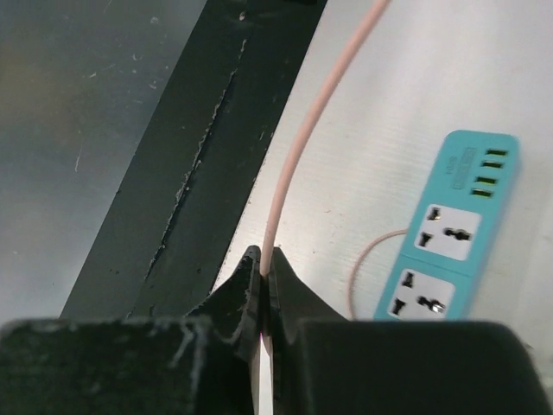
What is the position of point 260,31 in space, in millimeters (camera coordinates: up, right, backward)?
(174, -16, -369)

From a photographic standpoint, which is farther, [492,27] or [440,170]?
[492,27]

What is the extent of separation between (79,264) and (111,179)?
87 mm

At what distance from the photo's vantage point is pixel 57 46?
42.6 centimetres

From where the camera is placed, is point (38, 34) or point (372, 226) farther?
point (38, 34)

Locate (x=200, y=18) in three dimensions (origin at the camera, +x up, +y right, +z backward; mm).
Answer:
(198, -80, -389)

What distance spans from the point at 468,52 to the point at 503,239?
16.1 cm

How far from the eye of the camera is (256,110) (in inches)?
13.77

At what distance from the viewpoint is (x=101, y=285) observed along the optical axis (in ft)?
1.11

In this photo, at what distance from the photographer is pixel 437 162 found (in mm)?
275

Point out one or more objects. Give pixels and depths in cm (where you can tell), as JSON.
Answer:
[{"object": "strip", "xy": [454, 233], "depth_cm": 25.4}, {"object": "pink cable", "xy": [308, 130]}]

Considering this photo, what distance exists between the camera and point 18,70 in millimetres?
431

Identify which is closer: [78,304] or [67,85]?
[78,304]

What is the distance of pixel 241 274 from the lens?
11.0 centimetres

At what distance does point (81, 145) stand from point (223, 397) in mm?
400

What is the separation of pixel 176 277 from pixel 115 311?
65 mm

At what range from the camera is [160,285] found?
0.33 metres

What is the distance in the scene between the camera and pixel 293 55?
0.35 m
